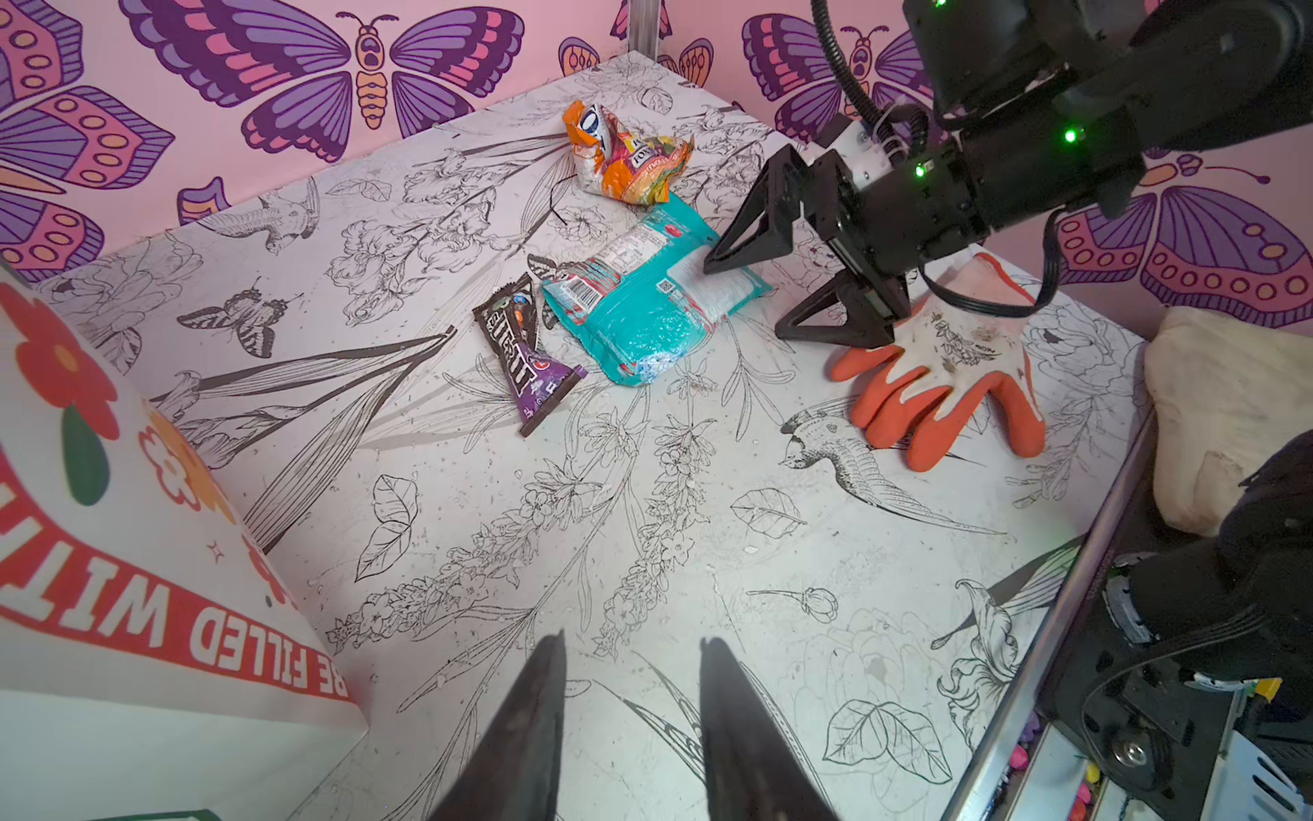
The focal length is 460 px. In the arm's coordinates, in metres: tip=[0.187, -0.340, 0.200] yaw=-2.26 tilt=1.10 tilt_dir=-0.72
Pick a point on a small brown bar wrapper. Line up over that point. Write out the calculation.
Small brown bar wrapper: pixel (524, 347)
Spot straight below the gripper: (616, 720)
Gap right in the image ≈ -0.073 m
Gap up in the image ≈ 0.214 m
Image right, in the arm's axes = (cos(yaw), sin(yaw)) = (cos(-2.26), sin(-2.26)) = (-0.636, -0.772)
Image up, in the arm's axes = (-sin(yaw), cos(yaw)) = (0.772, -0.636)
Move = gap right · image right + gap up · image up = -0.073 · (-0.636, -0.772) + 0.214 · (0.772, -0.636) = (0.212, -0.080) m
Goal = tip + move = (0.187, -0.340) + (0.212, -0.080) = (0.399, -0.420) m
Distance to move = √(0.212² + (-0.080)²) = 0.227 m
Lined up before the move (within 0.02 m)? 0.227 ≥ 0.02, so no
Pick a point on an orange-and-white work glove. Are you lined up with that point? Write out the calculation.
Orange-and-white work glove: pixel (946, 369)
Spot straight below the gripper: (616, 720)
Gap right in the image ≈ 0.252 m
Gap up in the image ≈ 0.213 m
Image right, in the arm's axes = (cos(yaw), sin(yaw)) = (cos(-2.26), sin(-2.26)) = (-0.636, -0.772)
Image up, in the arm's axes = (-sin(yaw), cos(yaw)) = (0.772, -0.636)
Move = gap right · image right + gap up · image up = 0.252 · (-0.636, -0.772) + 0.213 · (0.772, -0.636) = (0.004, -0.330) m
Goal = tip + move = (0.187, -0.340) + (0.004, -0.330) = (0.191, -0.670) m
Distance to move = √(0.004² + (-0.330)²) = 0.330 m
Lined up (within 0.02 m)? 0.330 ≥ 0.02, so no
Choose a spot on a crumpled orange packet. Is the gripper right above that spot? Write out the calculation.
Crumpled orange packet: pixel (626, 161)
Spot straight below the gripper: (616, 720)
Gap right in the image ≈ 0.000 m
Gap up in the image ≈ 0.428 m
Image right, in the arm's axes = (cos(yaw), sin(yaw)) = (cos(-2.26), sin(-2.26)) = (-0.636, -0.772)
Image up, in the arm's axes = (-sin(yaw), cos(yaw)) = (0.772, -0.636)
Move = gap right · image right + gap up · image up = 0.000 · (-0.636, -0.772) + 0.428 · (0.772, -0.636) = (0.330, -0.272) m
Goal = tip + move = (0.187, -0.340) + (0.330, -0.272) = (0.517, -0.612) m
Distance to move = √(0.330² + (-0.272)²) = 0.428 m
Lined up (within 0.02 m)? 0.428 ≥ 0.02, so no
